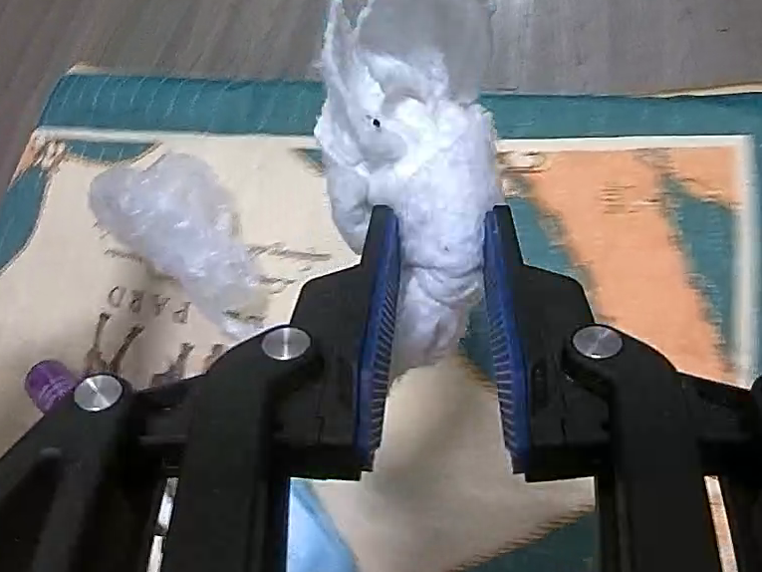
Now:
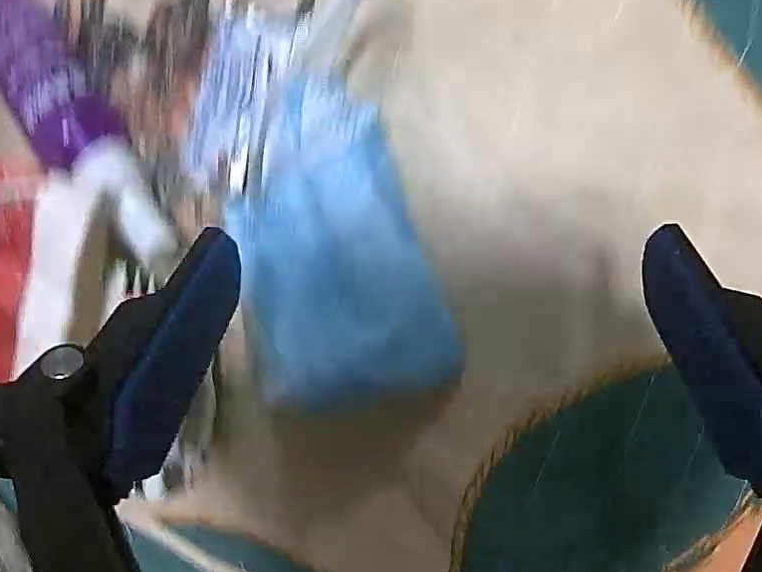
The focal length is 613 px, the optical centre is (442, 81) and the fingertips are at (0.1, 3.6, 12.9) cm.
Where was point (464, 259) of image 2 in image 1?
[344, 511]
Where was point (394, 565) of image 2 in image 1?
out of view
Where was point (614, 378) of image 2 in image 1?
out of view
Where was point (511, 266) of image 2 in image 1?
[375, 514]
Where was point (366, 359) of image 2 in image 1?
[297, 571]
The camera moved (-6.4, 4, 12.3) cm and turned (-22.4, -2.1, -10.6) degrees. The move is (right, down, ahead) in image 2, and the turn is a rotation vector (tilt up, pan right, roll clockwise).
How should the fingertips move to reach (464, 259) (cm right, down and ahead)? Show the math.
Match in image 1: (344, 511)
Lens distortion: too large to triangulate
Depth by eye ≈ 15.8 cm
Right of the camera = (x - centre x) * depth / focal length = (464 - 442) * 15.8 / 613 = 0.6 cm
Down from the camera = (y - centre y) * depth / focal length = (259 - 81) * 15.8 / 613 = 4.6 cm
From the fingertips = (right, down, depth) - fingertips = (0.6, 4.6, 15.8) - (0.1, 3.6, 12.9) = (0.5, 1.0, 2.9) cm
Between the fingers? no
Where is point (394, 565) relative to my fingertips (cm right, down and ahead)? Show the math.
Match in image 1: out of view, so can't triangulate
Depth by eye ≈ 13.7 cm
Right of the camera ≈ -1.4 cm
Down from the camera ≈ 14.1 cm
From the fingertips = (right, down, depth) - fingertips = (-1.4, 14.1, 13.7) - (0.1, 3.6, 12.9) = (-1.5, 10.5, 0.8) cm
Between the fingers? no
